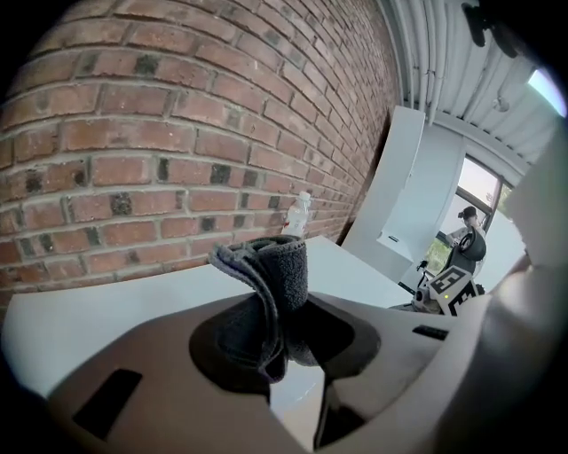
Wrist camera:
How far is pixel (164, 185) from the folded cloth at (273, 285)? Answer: 26.5 centimeters.
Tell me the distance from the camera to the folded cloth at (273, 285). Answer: 7.6 centimeters.
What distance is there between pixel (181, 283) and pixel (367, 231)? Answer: 122.7 centimeters.
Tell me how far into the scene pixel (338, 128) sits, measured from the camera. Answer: 45.3 centimeters.
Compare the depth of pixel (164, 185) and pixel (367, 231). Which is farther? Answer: Pixel (367, 231).
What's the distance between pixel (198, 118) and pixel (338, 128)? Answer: 51.5 centimeters.
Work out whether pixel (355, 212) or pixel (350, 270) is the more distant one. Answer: Pixel (355, 212).
